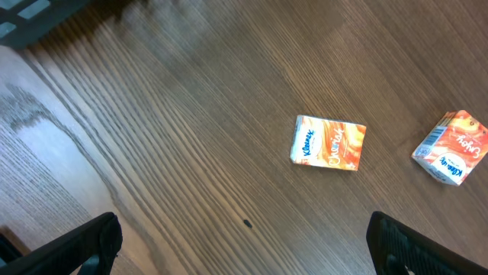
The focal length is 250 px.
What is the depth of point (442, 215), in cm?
31.3
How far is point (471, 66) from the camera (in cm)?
30.5
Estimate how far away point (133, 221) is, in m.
0.280
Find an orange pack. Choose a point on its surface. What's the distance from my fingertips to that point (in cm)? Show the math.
Where the fingertips would meet: at (242, 225), depth ≈ 9.5 cm
Orange pack: at (328, 140), depth ≈ 26.4 cm
Ahead = object depth - fingertip depth = 26.4 - 9.5 = 16.9 cm
Right of the fingertips ≈ 9.0 cm
Down from the fingertips ≈ -3.1 cm
Total distance = √(ahead² + right² + down²) = √(16.9² + 9.0² + (-3.1)²) = 19.4 cm
